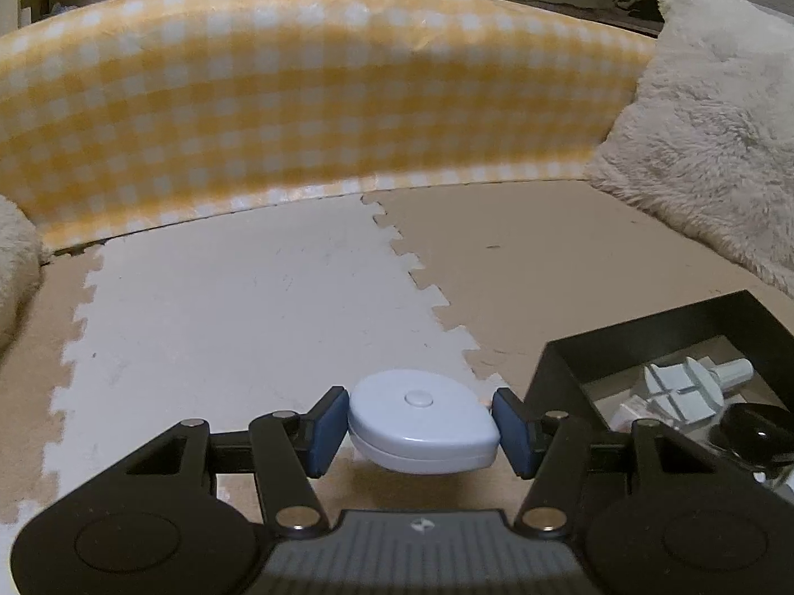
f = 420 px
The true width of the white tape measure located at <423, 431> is 49 millimetres.
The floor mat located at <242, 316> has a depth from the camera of 278 millimetres.
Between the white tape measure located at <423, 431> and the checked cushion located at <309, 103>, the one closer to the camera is the white tape measure.
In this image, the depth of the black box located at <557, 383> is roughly 177 millimetres.
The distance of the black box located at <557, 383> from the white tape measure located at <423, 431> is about 77 millimetres.
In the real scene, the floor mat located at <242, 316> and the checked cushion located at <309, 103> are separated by 202 millimetres, point to point.
